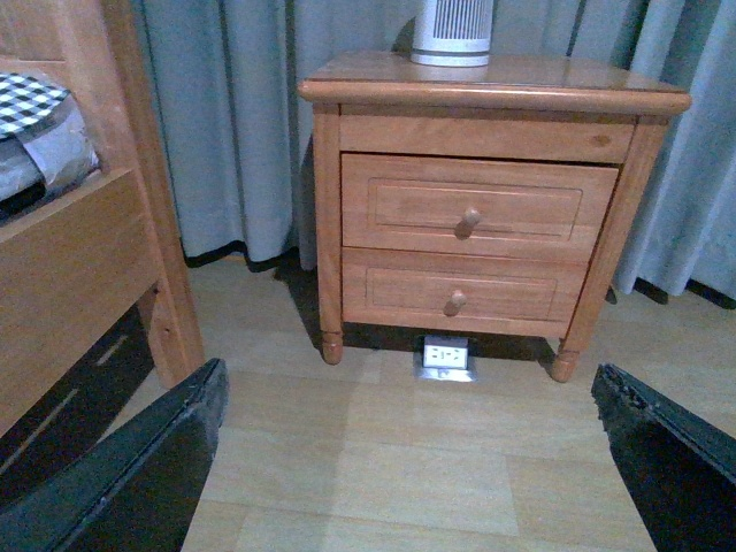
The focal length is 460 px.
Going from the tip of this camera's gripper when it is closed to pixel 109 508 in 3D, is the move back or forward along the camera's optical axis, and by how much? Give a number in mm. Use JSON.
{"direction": "back", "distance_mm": 38}

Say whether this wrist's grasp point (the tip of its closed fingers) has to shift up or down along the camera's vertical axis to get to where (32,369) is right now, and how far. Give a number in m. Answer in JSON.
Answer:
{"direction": "down", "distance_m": 0.059}

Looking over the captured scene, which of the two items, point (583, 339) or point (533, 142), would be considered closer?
point (533, 142)

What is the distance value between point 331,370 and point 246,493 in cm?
27.5

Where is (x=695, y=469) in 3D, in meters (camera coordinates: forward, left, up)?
(0.073, -0.053, -0.030)

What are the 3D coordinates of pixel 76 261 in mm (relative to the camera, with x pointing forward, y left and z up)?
(461, 295, 21)

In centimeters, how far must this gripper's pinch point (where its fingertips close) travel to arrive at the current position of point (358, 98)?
52.0

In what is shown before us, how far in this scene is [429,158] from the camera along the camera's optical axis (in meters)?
0.602

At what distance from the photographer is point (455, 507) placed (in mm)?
617

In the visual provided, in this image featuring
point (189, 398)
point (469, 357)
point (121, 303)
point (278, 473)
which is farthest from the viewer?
point (469, 357)

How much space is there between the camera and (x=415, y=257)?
0.677 m

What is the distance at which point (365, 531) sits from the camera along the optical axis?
586 mm

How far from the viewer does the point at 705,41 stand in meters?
0.729

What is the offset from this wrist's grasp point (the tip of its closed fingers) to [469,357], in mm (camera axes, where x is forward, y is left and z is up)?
(787, -189, -123)

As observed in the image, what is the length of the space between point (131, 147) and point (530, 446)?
0.686 meters

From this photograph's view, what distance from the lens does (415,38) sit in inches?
27.68

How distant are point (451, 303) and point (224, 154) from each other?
648 millimetres

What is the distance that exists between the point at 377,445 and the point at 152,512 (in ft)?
2.184

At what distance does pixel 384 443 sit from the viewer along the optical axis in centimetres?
70.7

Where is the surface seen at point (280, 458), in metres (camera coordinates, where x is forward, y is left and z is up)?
(0.681, 0.130, -0.262)

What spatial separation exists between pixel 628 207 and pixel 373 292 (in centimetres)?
37.2

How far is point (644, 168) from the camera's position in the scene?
0.578 metres

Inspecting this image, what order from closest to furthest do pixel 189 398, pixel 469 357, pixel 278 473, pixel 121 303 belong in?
pixel 189 398 < pixel 121 303 < pixel 278 473 < pixel 469 357

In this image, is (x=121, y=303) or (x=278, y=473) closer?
(x=121, y=303)

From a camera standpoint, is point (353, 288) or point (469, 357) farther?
point (469, 357)

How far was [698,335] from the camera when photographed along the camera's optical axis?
0.947 m

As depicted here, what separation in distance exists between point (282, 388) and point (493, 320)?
15.02 inches
